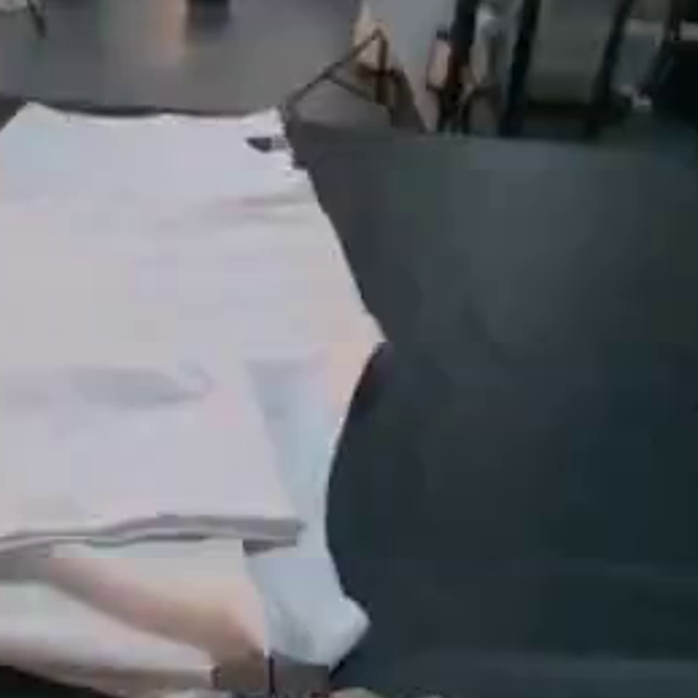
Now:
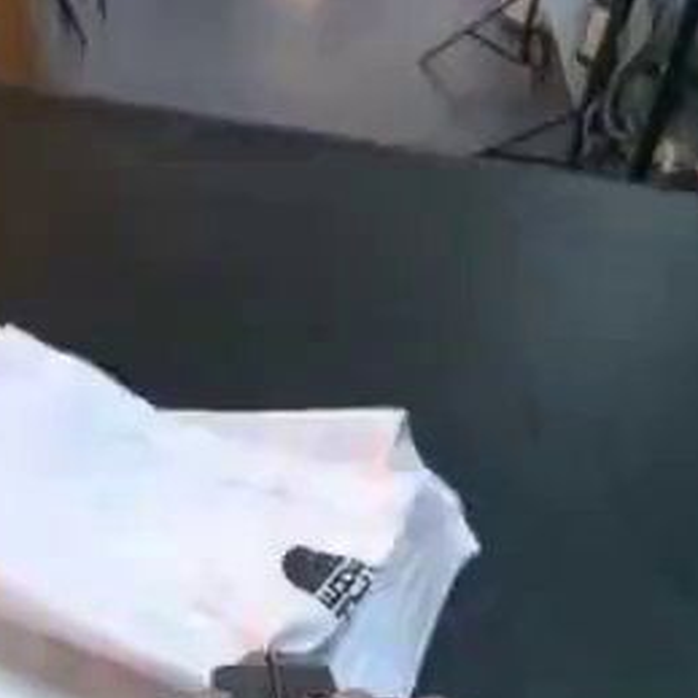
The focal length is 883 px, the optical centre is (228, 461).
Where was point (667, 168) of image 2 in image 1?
hidden
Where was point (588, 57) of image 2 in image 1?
[437, 87]
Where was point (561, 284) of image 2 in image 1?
[428, 209]
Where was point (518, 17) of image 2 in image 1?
[371, 59]
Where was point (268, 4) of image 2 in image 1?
[134, 57]
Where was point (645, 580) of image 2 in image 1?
[517, 401]
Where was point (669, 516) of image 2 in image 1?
[532, 358]
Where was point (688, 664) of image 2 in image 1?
[557, 451]
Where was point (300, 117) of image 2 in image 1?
hidden
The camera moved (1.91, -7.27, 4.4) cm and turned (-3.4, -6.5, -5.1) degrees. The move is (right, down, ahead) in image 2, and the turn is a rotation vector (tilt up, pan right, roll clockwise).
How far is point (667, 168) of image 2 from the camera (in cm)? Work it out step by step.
In image 1: hidden, so can't triangulate
Depth ≈ 247.0 cm
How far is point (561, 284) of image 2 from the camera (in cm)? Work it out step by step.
In image 1: (428, 209)
Lens distortion: small
With the camera's turn undone = (428, 209) rotated by (3.4, 6.5, 5.1) degrees = (567, 166)
Parallax in y = 166 − 284 = -118 px
Pixels from centre = 166 − 461 = -295 px
Depth = (focal length × move down − pixels from centre × move ahead) ÷ parallax = (883 × (-7.27) − (-295) × 4.4) ÷ (-118) = (-6419.41 − (-1298)) ÷ (-118) = -5121.41 ÷ (-118) = 43.4 cm
